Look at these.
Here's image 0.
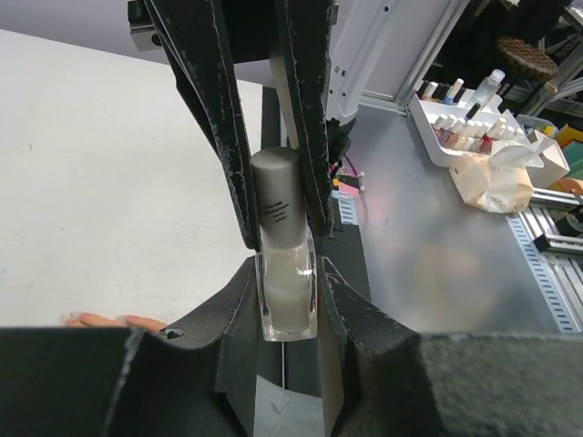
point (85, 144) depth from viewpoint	55.1 centimetres
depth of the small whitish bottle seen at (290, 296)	12.0 centimetres
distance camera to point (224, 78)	9.5 centimetres
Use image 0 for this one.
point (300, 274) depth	11.9 centimetres
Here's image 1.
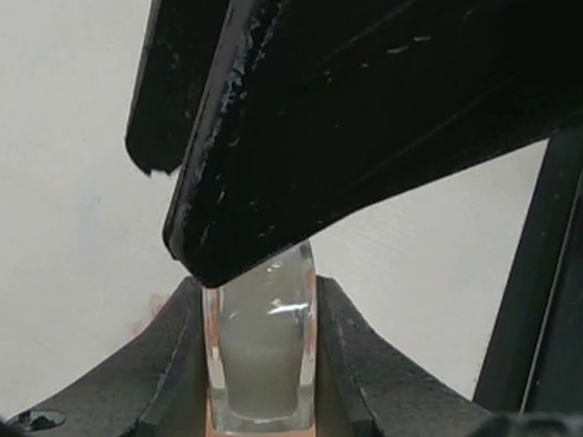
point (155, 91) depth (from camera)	13.0 centimetres
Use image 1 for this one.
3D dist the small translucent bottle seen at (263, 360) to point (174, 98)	5.4 centimetres
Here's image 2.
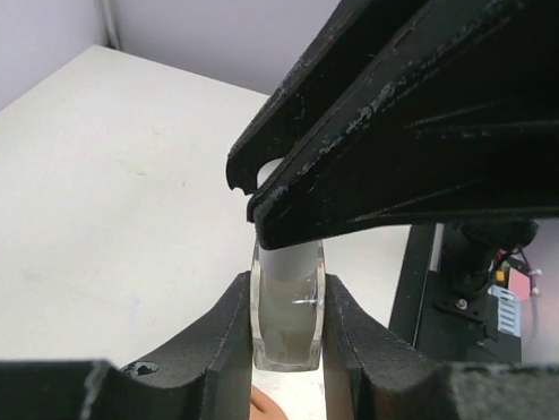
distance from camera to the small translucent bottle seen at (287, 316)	12.2 centimetres
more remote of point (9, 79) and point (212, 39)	point (212, 39)
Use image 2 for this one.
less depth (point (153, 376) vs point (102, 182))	point (153, 376)
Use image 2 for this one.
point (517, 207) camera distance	9.8 centimetres
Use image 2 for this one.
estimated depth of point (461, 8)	7.4 centimetres
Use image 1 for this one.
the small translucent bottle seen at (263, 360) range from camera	11.7 centimetres
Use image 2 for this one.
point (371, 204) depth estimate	9.7 centimetres
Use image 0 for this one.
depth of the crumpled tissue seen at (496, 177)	68.0 centimetres
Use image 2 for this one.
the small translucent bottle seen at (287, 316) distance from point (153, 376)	5.7 centimetres
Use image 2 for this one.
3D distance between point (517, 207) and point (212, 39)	87.8 centimetres
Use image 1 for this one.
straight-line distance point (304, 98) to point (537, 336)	44.5 centimetres
